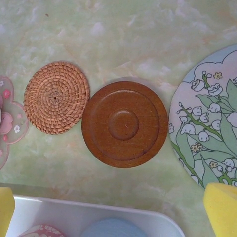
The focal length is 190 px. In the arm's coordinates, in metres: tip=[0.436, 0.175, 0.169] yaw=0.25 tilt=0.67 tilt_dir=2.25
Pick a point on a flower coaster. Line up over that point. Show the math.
Flower coaster: pixel (4, 123)
Going straight down, the gripper lands at: (147, 167)
Offset right in the image ≈ -0.220 m
Offset up in the image ≈ 0.069 m
Image right, in the arm's axes = (cos(yaw), sin(yaw)) = (cos(0.25), sin(0.25)) = (0.969, 0.247)
Image up, in the arm's axes = (-sin(yaw), cos(yaw)) = (-0.247, 0.969)
Move = offset right × image right + offset up × image up = -0.220 × (0.969, 0.247) + 0.069 × (-0.247, 0.969) = (-0.230, 0.013) m
Target = tip + move = (0.436, 0.175) + (-0.230, 0.013) = (0.206, 0.188) m
Length of the move = √((-0.230)² + 0.013²) = 0.230 m
Lined up before the move (within 0.02 m)? 0.230 ≥ 0.02, so no
